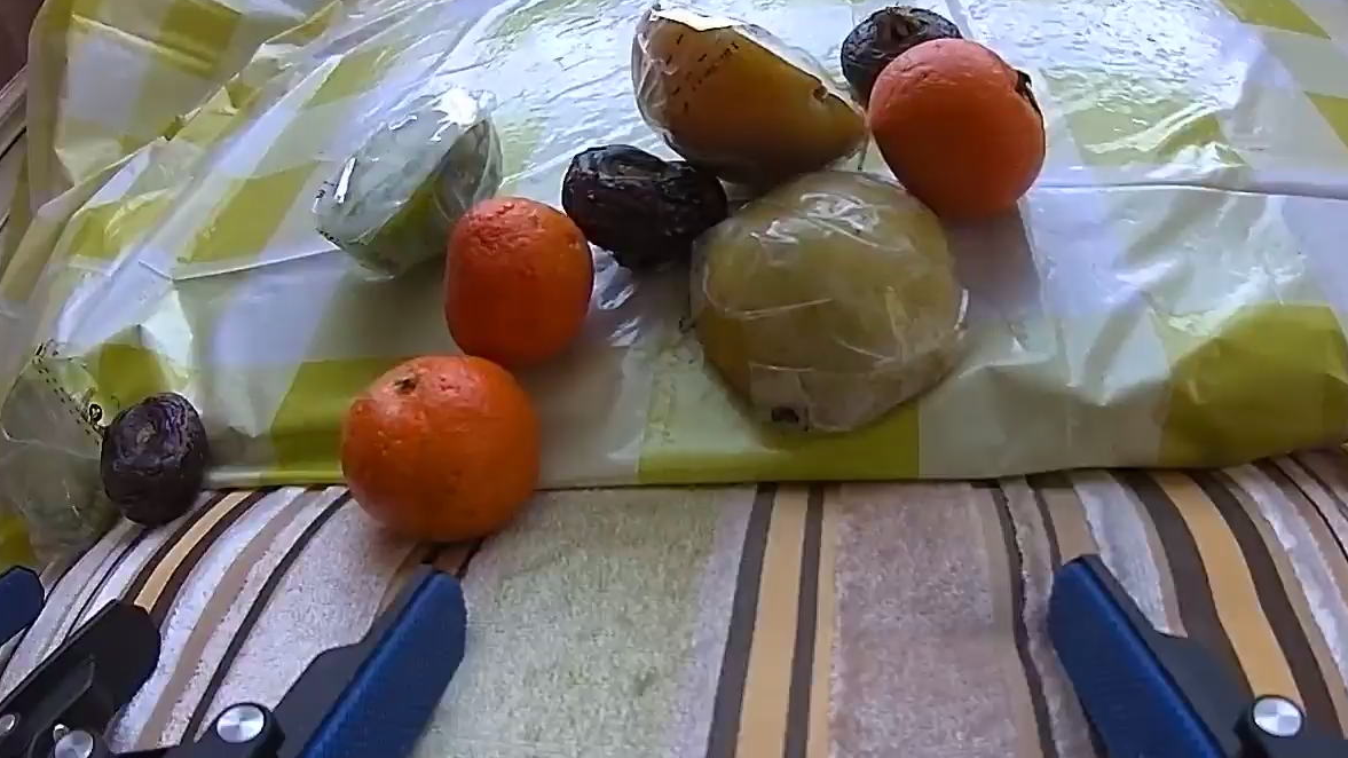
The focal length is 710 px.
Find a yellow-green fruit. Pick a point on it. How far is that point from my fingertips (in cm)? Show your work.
Where the fingertips would meet: at (765, 571), depth ~ 12.9 cm
Yellow-green fruit: at (828, 301), depth ~ 13.0 cm
Ahead = object depth - fingertip depth = 13.0 - 12.9 = 0.1 cm
Right of the fingertips ~ 1.2 cm
Down from the fingertips ~ -5.0 cm
Straight-line distance = sqrt(ahead**2 + right**2 + down**2) = sqrt(0.1**2 + 1.2**2 + (-5.0)**2) = 5.1 cm
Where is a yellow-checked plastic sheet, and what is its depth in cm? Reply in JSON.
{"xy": [1331, 182], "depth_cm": 16.3}
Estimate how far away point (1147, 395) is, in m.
0.131
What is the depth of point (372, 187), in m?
0.166
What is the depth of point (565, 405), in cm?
15.2
